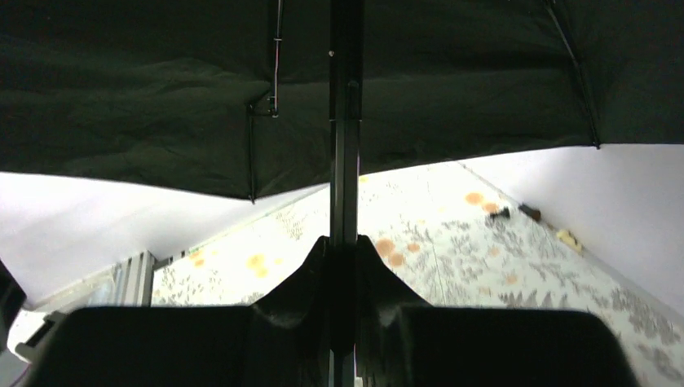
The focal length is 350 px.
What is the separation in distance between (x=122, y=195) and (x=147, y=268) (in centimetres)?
17.4

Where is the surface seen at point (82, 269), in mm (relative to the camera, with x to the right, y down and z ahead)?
(-610, 178, 825)

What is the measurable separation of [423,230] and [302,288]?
58.6cm

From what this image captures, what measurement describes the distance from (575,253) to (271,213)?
606mm

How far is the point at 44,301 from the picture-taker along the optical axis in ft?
2.71

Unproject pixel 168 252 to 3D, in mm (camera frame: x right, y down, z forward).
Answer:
(-434, 147, 880)

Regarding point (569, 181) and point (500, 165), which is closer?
point (569, 181)

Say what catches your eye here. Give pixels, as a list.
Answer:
- thin black shaft (346, 120)

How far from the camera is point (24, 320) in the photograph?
54.0 centimetres

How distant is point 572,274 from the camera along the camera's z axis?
0.50m

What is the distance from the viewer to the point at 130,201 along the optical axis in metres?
0.78

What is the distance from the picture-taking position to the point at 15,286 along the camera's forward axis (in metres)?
0.38

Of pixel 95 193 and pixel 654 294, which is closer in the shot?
pixel 654 294

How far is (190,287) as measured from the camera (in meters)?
0.71

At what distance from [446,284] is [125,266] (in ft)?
2.42

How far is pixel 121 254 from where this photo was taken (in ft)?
2.76

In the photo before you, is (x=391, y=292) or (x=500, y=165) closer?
(x=391, y=292)

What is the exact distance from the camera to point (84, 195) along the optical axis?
2.426ft
